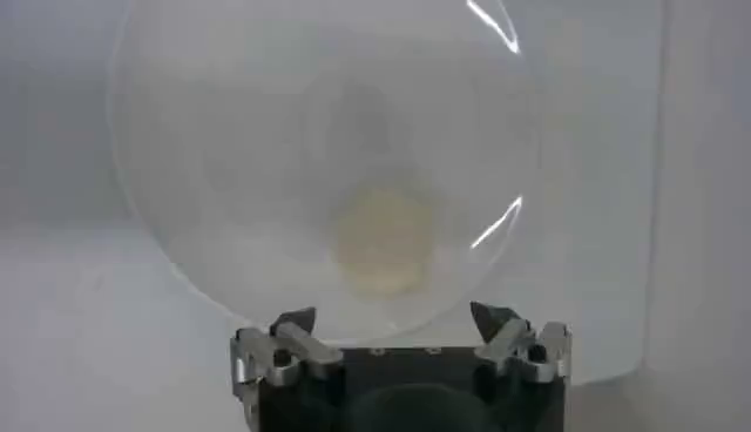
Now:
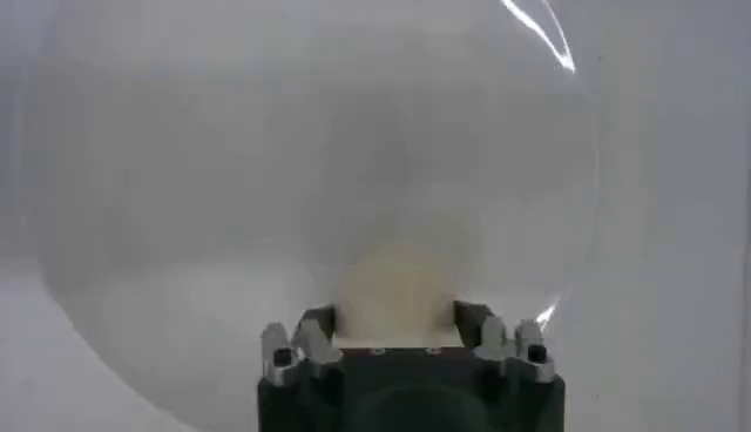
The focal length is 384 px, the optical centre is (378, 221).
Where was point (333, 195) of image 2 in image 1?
[337, 141]
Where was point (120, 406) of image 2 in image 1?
[172, 296]
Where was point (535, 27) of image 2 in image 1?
[491, 21]
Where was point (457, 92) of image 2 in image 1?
[431, 66]
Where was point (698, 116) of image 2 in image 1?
[615, 97]
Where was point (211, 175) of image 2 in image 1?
[245, 120]
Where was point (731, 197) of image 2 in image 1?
[639, 161]
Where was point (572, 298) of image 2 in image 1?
[516, 232]
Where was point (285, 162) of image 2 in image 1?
[301, 114]
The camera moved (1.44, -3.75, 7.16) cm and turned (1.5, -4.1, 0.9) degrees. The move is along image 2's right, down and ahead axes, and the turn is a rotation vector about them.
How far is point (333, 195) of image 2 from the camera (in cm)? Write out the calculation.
In image 1: (337, 141)
Lens distortion: small
Corrected for the turn = (337, 141) rotated by (-1.5, 4.1, -0.9) degrees = (364, 152)
Disparity in y = 152 - 195 = -43 px
Pixels from centre = 152 - 221 = -69 px
Depth = (focal length * move down - pixels from centre * move ahead) / disparity = (384 * (-3.75) - (-69) * 7.16) / (-43) = (-1440 - (-494.04)) / (-43) = -945.96 / (-43) = 22.0 cm
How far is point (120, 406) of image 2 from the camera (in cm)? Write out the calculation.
In image 1: (172, 296)
Lens distortion: small
Corrected for the turn = (172, 296) rotated by (-1.5, 4.1, -0.9) degrees = (206, 307)
Disparity in y = 307 - 406 = -99 px
Pixels from centre = 307 - 221 = 86 px
Depth = (focal length * move down - pixels from centre * move ahead) / disparity = (384 * (-3.75) - 86 * 7.16) / (-99) = (-1440 - 615.76) / (-99) = -2055.76 / (-99) = 20.8 cm
